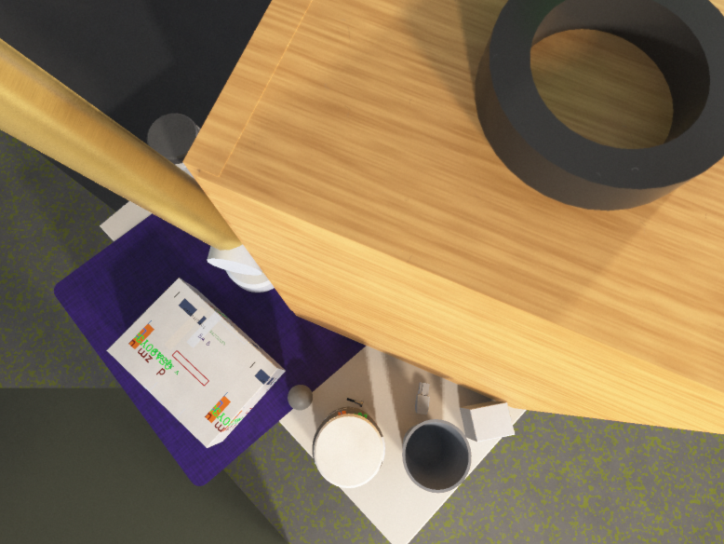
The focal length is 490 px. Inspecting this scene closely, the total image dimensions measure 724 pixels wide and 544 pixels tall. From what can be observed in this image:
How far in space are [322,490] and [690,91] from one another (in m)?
1.345

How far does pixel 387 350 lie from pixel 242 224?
0.346 m

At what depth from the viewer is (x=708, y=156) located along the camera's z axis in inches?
7.79

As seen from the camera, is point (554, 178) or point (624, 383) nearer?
point (554, 178)

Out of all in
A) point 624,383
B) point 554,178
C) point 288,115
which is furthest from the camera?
point 624,383

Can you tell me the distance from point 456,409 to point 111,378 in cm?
115.9

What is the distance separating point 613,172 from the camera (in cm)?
19.5

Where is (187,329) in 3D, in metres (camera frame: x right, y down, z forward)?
(-0.198, 0.065, 0.554)

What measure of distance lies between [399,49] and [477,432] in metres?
0.444

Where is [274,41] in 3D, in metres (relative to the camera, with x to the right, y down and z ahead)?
(-0.041, -0.109, 0.231)

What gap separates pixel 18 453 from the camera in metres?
0.698

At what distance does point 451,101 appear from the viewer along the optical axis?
0.227 meters

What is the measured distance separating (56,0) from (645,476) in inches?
66.60

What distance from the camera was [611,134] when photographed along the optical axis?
0.226 meters

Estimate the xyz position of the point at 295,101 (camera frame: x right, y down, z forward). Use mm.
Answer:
(-31, -79, 225)

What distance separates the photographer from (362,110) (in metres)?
0.225

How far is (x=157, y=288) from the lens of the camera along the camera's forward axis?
2.081 ft

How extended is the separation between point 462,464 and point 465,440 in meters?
0.029

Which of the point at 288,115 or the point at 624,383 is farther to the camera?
the point at 624,383

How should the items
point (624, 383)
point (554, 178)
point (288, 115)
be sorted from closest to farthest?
1. point (554, 178)
2. point (288, 115)
3. point (624, 383)

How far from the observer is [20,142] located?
155.9 cm

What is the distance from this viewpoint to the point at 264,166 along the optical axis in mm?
217
